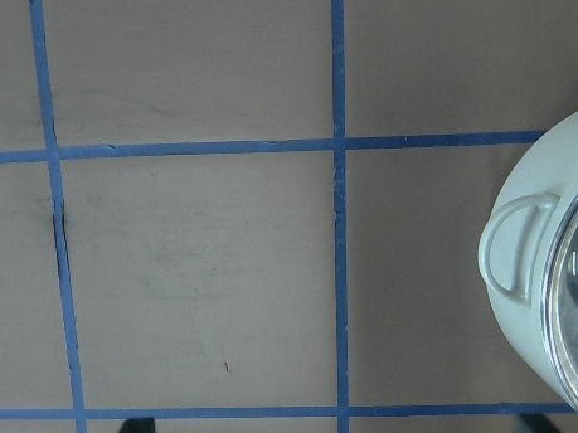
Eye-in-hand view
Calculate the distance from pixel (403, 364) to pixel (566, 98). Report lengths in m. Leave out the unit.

0.257

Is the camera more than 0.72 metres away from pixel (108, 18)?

no

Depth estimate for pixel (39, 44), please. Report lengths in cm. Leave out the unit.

47.0

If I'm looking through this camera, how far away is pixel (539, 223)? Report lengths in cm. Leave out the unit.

37.0

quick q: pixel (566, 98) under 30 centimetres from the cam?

no

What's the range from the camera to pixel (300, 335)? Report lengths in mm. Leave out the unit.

507

